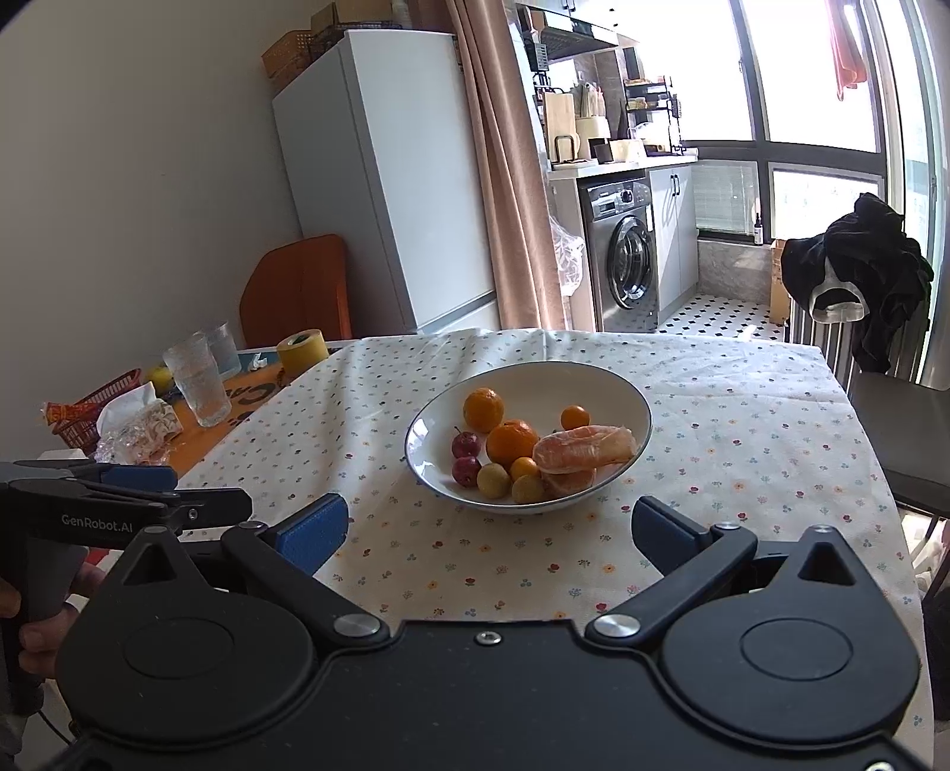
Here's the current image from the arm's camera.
Would choosing the peeled pomelo segment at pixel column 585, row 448 be an error if the request was for whichever of the peeled pomelo segment and the yellow tape roll is further left in the image?
yes
Suppose the yellow tape roll and the peeled pomelo segment trade spots. Would the yellow tape roll then be the one farther right in the image?
yes
Which fits the blank to make this false, farther from or closer to: 'the yellow tape roll is ___ the camera than the peeled pomelo segment'?
closer to
Does the yellow tape roll fail to be nearer the camera than the peeled pomelo segment?
yes
